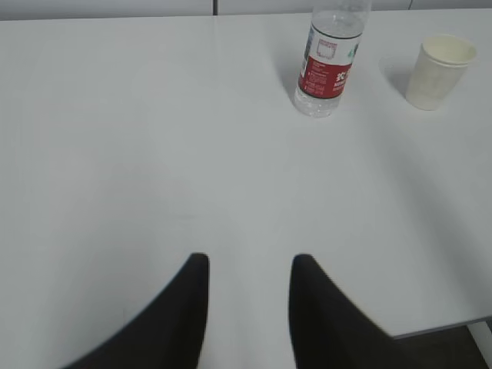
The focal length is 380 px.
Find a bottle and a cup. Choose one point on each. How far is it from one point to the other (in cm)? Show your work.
Bottle: pixel (327, 64), depth ~ 44.2 cm
Cup: pixel (442, 71), depth ~ 47.6 cm
Gap across the image ~ 15.1 cm
Depth gap = 47.6 - 44.2 = 3.4 cm
Straight-line distance = sqrt(gap across the image**2 + depth gap**2) = sqrt(15.1**2 + 3.4**2) = 15.5 cm
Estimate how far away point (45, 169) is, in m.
0.412
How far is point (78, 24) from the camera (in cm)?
61.3
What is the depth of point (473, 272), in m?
0.366
